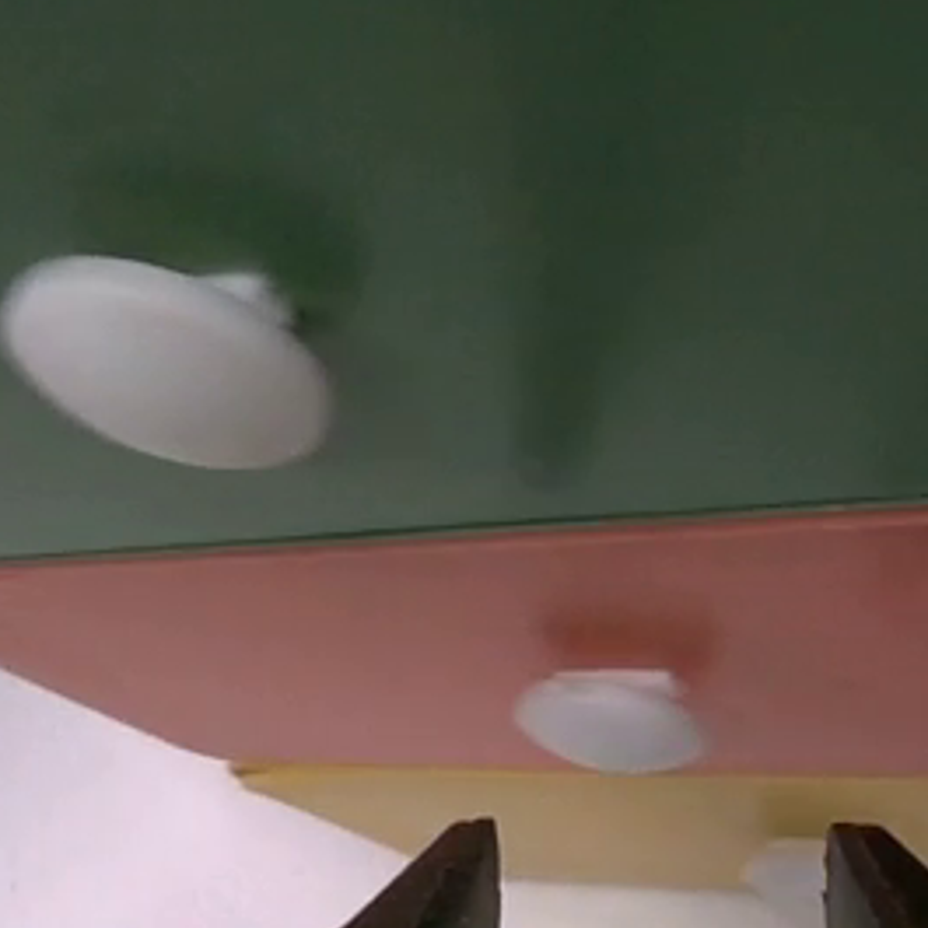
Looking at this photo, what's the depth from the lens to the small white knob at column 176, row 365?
From the viewpoint of this photo, the small white knob at column 176, row 365 is 9.8 centimetres away.
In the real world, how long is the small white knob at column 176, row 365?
Measured along its longest side, the small white knob at column 176, row 365 is about 2.4 centimetres.
